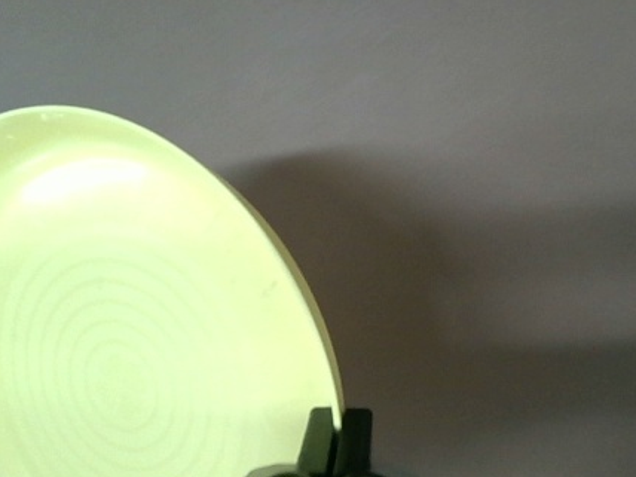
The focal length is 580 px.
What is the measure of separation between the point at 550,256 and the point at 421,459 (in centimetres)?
12.1

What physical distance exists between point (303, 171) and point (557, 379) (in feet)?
0.506

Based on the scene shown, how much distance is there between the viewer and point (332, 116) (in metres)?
0.269

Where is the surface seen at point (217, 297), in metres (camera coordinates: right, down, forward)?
(-0.031, 0.019, 0.185)

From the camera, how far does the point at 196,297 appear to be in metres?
0.189

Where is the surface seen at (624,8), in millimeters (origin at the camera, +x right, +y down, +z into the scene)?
(126, -95, 223)

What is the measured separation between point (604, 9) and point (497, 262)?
11.7 centimetres

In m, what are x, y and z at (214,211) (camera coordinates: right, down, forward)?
(-0.031, -0.008, 0.178)

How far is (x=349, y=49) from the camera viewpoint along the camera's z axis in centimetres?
26.2

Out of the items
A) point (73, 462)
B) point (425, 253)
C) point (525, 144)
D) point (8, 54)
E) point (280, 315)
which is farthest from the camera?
point (8, 54)

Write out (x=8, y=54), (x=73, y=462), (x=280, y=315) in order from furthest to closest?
(x=8, y=54) > (x=73, y=462) > (x=280, y=315)

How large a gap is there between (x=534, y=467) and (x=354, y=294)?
120mm

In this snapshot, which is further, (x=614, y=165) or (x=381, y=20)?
(x=381, y=20)

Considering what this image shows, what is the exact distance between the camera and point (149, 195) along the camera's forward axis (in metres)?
0.187

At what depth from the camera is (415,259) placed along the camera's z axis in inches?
10.56

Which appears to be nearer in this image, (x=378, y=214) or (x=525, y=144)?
(x=525, y=144)

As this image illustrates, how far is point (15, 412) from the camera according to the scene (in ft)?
0.751

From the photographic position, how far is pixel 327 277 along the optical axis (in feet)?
0.929

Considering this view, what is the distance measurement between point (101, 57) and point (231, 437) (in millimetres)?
207

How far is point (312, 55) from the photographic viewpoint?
268 mm

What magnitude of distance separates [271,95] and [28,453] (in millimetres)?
179

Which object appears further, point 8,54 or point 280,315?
point 8,54

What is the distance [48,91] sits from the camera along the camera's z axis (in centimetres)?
31.4
